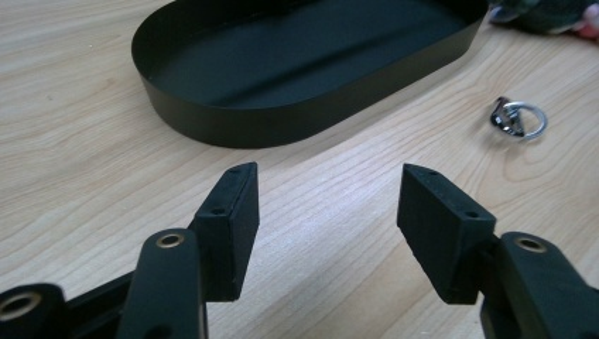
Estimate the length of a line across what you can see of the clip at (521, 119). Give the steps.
Actual size ~ 3.6 cm
Edge pixels: (493, 110), (546, 128)
Apparent size = sqrt((546 - 493)**2 + (128 - 110)**2) = 56 px
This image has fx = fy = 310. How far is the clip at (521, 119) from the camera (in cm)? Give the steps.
Depth = focal length * actual size / apparent size = 310 * 3.6 / 56 = 19.9 cm
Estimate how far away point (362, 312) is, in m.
0.128
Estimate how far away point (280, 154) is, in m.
0.181
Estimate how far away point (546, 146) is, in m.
0.191
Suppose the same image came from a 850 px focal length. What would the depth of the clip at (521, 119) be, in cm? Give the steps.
Depth = focal length * actual size / apparent size = 850 * 3.6 / 56 = 54.6 cm
